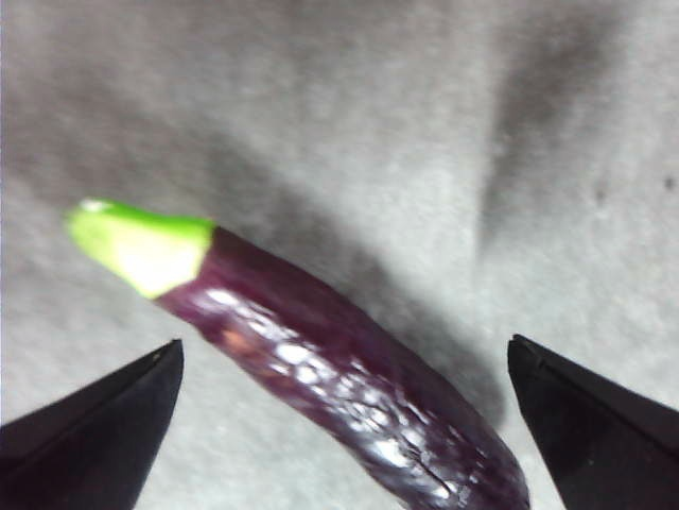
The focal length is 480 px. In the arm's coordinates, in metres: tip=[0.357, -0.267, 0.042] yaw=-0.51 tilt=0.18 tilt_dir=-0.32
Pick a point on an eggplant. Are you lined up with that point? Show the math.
Eggplant: pixel (340, 384)
Where the gripper would land: (346, 350)
Gap right in the picture ≈ -0.002 m
Gap up in the picture ≈ -0.009 m
Picture right, in the arm's axes = (cos(yaw), sin(yaw)) = (cos(-0.51), sin(-0.51)) = (0.873, -0.488)
Picture up, in the arm's axes = (-sin(yaw), cos(yaw)) = (0.488, 0.873)
Move = gap right × picture right + gap up × picture up = -0.002 × (0.873, -0.488) + (-0.009) × (0.488, 0.873) = (-0.006, -0.007) m
Goal = tip + move = (0.357, -0.267) + (-0.006, -0.007) = (0.351, -0.274) m
Distance to move = √((-0.006)² + (-0.007)²) = 0.009 m
Lined up (within 0.02 m)? 0.009 < 0.02, so yes
